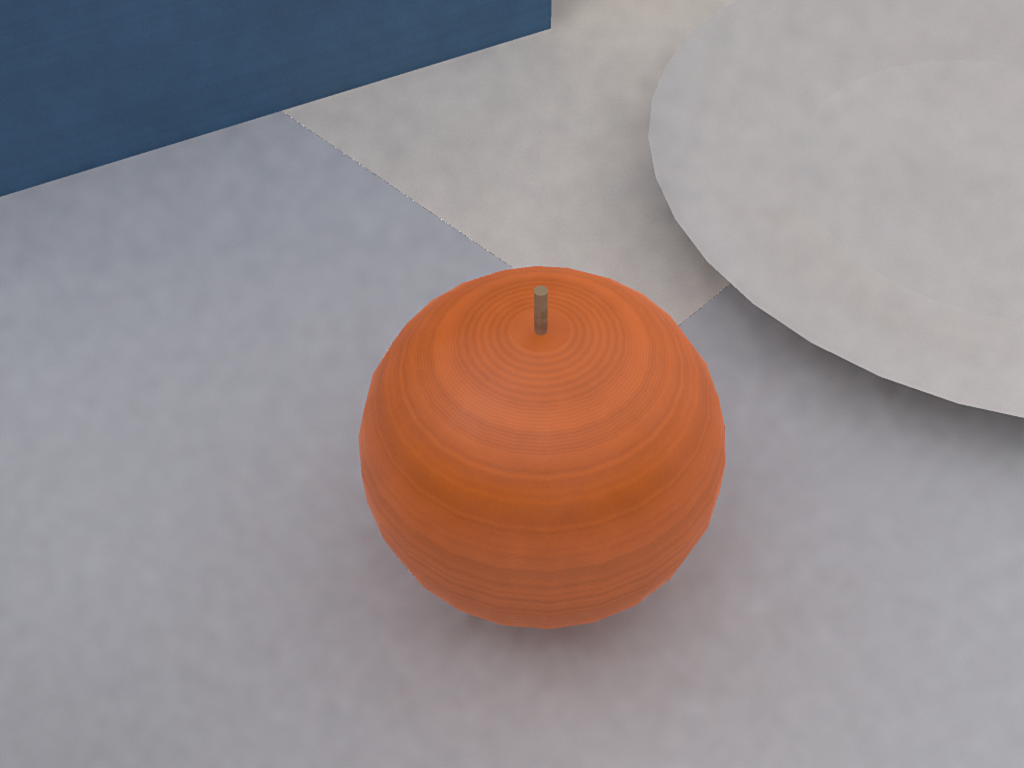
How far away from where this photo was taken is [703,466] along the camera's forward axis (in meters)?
0.212

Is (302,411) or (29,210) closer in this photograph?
(302,411)

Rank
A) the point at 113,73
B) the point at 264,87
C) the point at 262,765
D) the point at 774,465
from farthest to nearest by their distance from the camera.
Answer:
the point at 264,87
the point at 113,73
the point at 774,465
the point at 262,765

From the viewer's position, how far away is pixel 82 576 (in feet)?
0.841

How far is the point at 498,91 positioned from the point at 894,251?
0.138 m

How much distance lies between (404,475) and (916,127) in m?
0.222

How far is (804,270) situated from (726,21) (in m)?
0.111

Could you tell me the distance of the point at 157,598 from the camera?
252mm

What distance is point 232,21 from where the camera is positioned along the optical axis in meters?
0.339

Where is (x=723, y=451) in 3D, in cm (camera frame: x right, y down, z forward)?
(4.1, 1.3, 22.3)

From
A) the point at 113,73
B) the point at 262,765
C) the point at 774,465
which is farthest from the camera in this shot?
the point at 113,73

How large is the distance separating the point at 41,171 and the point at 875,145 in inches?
9.89

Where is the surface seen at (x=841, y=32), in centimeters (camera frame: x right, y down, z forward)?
(10.7, -11.5, 37.2)

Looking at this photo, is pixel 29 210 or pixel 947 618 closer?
pixel 947 618

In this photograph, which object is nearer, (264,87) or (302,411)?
(302,411)

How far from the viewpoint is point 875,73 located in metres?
0.367

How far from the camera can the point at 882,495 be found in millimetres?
266

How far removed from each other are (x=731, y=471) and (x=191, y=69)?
0.662ft

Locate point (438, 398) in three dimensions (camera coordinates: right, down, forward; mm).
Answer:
(-13, 3, 206)

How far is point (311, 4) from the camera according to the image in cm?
34.7

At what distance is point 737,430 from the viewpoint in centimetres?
27.9

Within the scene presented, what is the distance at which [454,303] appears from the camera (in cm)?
22.0

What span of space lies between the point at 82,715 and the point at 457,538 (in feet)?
0.306
